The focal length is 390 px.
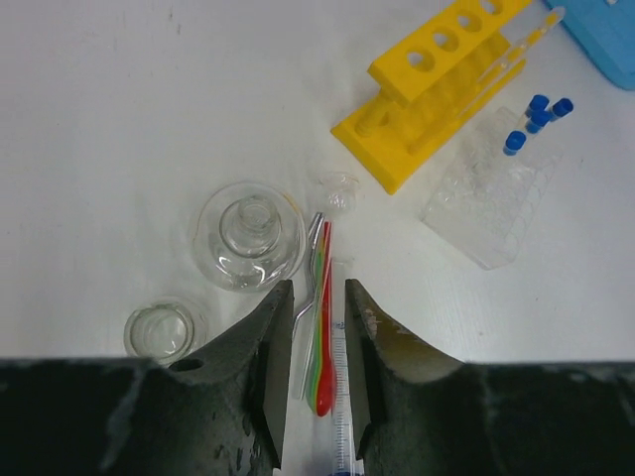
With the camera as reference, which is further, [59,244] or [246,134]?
[246,134]

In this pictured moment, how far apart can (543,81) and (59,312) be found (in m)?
0.512

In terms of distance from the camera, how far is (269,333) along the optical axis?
0.304 feet

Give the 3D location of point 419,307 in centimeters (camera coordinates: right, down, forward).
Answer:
(7.9, 5.8, 31.9)

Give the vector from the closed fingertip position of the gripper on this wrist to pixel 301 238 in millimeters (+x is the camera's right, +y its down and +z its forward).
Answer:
(-15, -18, 158)

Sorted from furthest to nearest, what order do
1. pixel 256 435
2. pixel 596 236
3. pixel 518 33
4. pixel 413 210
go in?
pixel 518 33
pixel 596 236
pixel 413 210
pixel 256 435

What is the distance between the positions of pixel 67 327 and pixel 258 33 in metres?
0.287

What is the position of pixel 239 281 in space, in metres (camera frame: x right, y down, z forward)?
(-0.054, 0.028, 0.250)

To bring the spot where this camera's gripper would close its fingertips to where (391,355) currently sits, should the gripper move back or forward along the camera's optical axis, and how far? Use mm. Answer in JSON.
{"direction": "back", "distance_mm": 71}

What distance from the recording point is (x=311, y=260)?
0.303 meters

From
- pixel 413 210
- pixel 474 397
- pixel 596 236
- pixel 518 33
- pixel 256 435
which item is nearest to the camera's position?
pixel 474 397

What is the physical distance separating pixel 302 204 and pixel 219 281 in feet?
0.305

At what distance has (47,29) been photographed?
0.302 meters

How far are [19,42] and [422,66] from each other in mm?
305

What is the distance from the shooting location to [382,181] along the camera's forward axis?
0.338 m

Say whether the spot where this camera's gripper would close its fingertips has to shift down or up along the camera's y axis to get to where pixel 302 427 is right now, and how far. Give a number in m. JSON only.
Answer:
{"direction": "down", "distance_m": 0.115}

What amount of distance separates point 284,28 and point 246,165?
148 millimetres

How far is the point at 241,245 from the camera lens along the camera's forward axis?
23.4 centimetres

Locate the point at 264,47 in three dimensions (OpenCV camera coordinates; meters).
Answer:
(-0.054, -0.173, 0.349)

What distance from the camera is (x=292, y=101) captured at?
1.119ft

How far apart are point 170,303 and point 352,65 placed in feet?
0.882

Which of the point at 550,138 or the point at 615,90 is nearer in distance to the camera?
the point at 550,138

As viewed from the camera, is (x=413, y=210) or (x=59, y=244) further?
(x=413, y=210)

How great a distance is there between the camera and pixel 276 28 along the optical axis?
0.359 m

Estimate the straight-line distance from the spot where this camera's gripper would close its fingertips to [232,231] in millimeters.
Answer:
101

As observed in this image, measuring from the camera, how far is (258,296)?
288 millimetres

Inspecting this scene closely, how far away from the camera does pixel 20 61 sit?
0.290 meters
